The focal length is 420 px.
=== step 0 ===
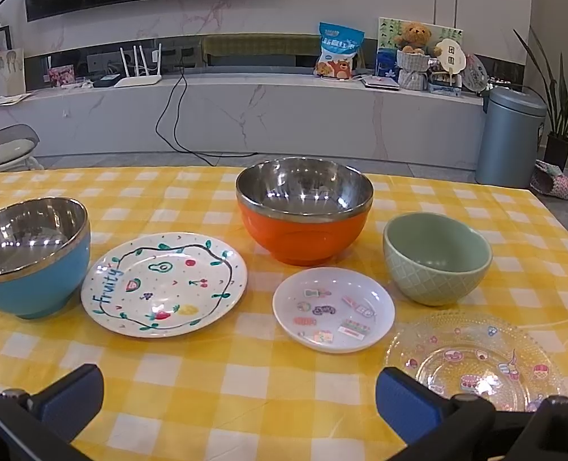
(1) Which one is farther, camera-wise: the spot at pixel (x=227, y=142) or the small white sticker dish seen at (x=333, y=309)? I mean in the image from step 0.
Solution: spot at pixel (x=227, y=142)
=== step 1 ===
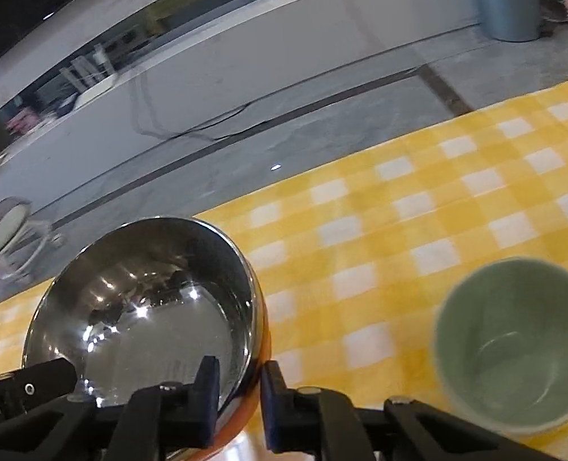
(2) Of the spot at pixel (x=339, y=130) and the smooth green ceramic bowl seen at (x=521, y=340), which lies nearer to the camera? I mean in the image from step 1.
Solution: smooth green ceramic bowl seen at (x=521, y=340)
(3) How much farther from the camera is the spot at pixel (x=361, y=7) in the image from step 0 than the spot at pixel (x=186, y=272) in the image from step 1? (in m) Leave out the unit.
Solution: 1.47
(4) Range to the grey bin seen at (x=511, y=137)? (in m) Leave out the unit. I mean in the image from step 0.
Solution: 1.45
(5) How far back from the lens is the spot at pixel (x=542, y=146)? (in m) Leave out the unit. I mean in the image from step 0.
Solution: 1.72
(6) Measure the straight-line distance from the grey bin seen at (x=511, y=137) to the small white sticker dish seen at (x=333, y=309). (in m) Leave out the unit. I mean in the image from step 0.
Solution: 1.46
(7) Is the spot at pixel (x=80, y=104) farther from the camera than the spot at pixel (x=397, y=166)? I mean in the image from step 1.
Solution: yes
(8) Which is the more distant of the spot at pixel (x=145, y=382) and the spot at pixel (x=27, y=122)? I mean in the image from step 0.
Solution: spot at pixel (x=27, y=122)
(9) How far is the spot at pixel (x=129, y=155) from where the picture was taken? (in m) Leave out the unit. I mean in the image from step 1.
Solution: 1.65
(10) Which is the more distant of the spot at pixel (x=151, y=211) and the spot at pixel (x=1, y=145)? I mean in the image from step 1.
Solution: spot at pixel (x=1, y=145)
